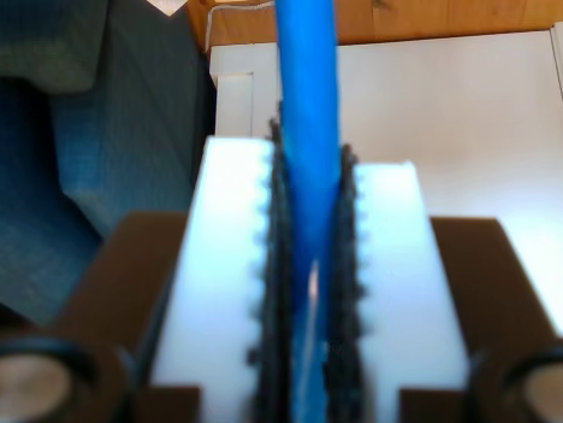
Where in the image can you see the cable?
[306, 80]

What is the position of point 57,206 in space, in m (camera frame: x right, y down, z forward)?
(-0.347, -0.008, 1.172)

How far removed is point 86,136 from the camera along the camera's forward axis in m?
1.156

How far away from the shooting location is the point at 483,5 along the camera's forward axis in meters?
1.957

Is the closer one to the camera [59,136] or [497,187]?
[59,136]

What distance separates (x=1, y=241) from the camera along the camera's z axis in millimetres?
1081

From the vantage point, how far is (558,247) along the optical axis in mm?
1717

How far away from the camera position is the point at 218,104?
2058 millimetres

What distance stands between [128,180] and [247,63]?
0.918m

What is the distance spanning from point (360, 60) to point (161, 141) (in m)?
0.757

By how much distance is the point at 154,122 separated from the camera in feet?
4.917

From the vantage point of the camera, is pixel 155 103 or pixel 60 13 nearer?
pixel 60 13

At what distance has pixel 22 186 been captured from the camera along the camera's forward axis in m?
1.093

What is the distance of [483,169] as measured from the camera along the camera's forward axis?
1839 mm

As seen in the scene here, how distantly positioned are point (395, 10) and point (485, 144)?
455 mm

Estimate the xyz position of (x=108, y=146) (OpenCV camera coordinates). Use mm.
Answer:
(-277, -105, 1203)

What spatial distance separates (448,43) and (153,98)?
36.86 inches
